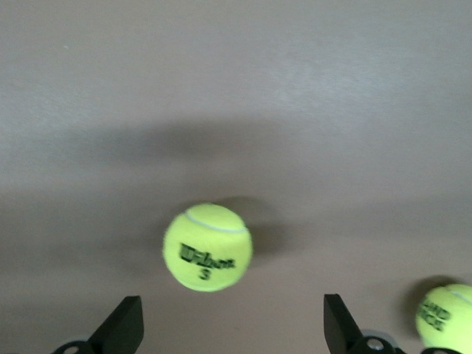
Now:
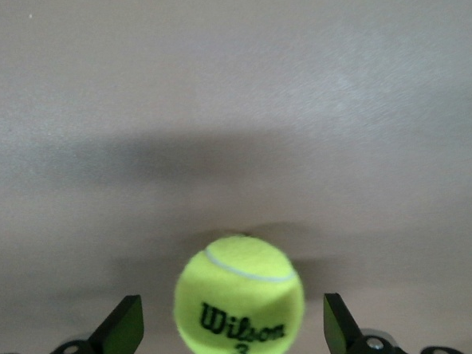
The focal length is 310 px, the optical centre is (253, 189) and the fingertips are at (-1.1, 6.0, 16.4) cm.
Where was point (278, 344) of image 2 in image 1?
[230, 272]
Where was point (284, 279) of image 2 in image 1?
[235, 231]
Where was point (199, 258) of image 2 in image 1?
[180, 216]
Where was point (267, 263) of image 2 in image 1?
[225, 220]
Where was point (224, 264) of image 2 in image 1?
[195, 219]
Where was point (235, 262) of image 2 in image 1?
[203, 219]
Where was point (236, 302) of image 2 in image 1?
[202, 243]
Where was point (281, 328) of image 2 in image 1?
[231, 261]
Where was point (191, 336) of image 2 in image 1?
[174, 265]
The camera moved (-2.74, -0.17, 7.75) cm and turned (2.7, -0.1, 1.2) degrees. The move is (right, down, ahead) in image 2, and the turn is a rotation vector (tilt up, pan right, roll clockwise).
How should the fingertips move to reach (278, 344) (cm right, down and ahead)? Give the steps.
Match in image 1: (230, 272)
Lens distortion: small
Corrected for the turn = (230, 272) rotated by (-2.7, 0.1, -1.2) degrees = (232, 288)
Disparity in y = 288 - 344 = -56 px
Pixels from centre = 288 - 189 = 99 px
Depth = (focal length * move down - pixels from centre * move ahead) / disparity = (310 * (-0.17) - 99 * 7.75) / (-56) = (-52.7 - 767.25) / (-56) = -819.95 / (-56) = 14.6 cm
Right of the camera = (x - centre x) * depth / focal length = (278 - 253) * 14.6 / 310 = 1.2 cm
Down from the camera = (y - centre y) * depth / focal length = (344 - 189) * 14.6 / 310 = 7.3 cm
From the fingertips = (right, down, depth) - fingertips = (1.2, 7.3, 14.6) - (-1.1, 6.0, 16.4) = (2.3, 1.3, -1.8) cm
Between the fingers? maybe
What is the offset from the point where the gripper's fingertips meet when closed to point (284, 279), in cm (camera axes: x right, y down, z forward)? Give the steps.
Match in image 1: (235, 231)
Lens distortion: small
Corrected for the turn = (235, 231) rotated by (-2.7, 0.1, -1.2) degrees = (236, 246)
Disparity in x = 236 - 284 = -48 px
Pixels from centre = 236 - 253 = -17 px
Depth = (focal length * move right - pixels from centre * move ahead) / disparity = (310 * (-2.74) - (-17) * 7.75) / (-48) = (-849.4 - (-131.75)) / (-48) = -717.65 / (-48) = 15.0 cm
Right of the camera = (x - centre x) * depth / focal length = (284 - 253) * 15.0 / 310 = 1.5 cm
Down from the camera = (y - centre y) * depth / focal length = (279 - 189) * 15.0 / 310 = 4.4 cm
From the fingertips = (right, down, depth) - fingertips = (1.5, 4.4, 15.0) - (-1.1, 6.0, 16.4) = (2.6, -1.6, -1.4) cm
Between the fingers? maybe
